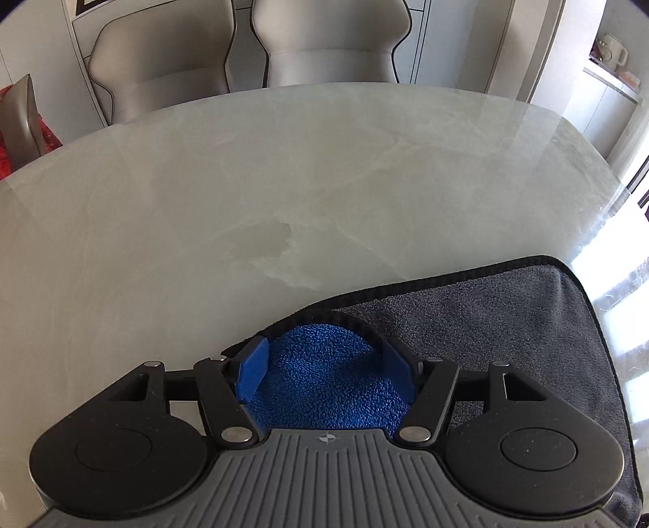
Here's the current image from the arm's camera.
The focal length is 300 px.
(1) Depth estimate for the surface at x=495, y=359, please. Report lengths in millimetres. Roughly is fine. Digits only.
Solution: 161
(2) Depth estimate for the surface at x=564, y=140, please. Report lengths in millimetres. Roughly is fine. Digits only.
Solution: 340
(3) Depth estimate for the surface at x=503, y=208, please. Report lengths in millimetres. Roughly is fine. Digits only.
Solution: 240
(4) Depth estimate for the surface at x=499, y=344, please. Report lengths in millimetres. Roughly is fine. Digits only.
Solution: 166
